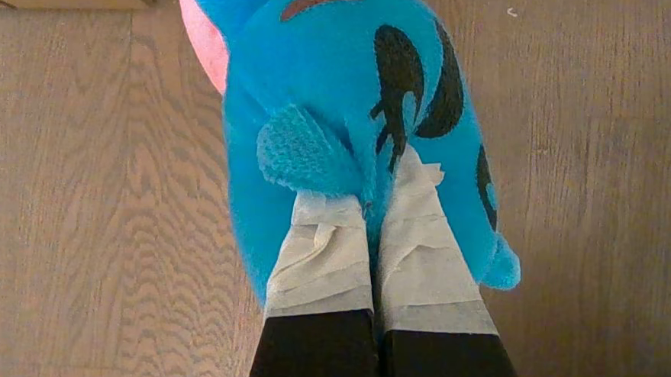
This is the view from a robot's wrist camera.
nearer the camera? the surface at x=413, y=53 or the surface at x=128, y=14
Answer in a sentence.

The surface at x=413, y=53 is in front.

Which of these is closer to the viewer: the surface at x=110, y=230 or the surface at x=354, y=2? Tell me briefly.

Going with the surface at x=354, y=2.

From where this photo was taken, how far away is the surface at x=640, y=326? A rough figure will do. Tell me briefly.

58 cm or so.

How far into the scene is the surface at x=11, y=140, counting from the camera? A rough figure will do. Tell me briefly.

Close to 55 cm.

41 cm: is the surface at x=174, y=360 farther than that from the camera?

yes

